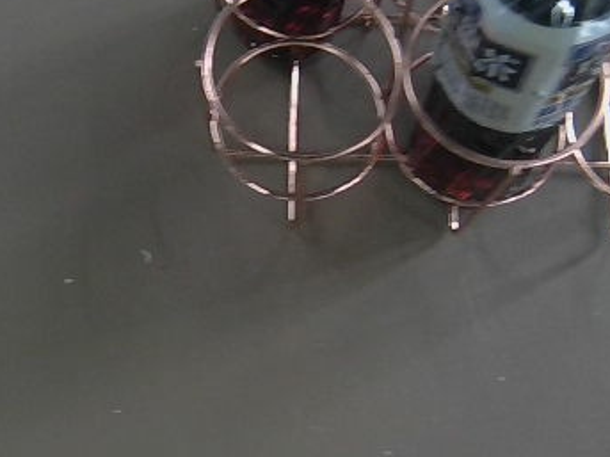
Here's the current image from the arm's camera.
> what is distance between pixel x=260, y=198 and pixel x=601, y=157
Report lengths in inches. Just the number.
7.6
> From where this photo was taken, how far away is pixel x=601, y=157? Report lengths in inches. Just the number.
19.1
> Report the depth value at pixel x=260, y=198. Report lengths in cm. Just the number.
46.7
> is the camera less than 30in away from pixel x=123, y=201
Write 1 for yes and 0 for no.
1
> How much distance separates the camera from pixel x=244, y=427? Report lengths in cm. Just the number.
43.5
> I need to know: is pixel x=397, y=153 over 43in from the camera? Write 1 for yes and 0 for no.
0
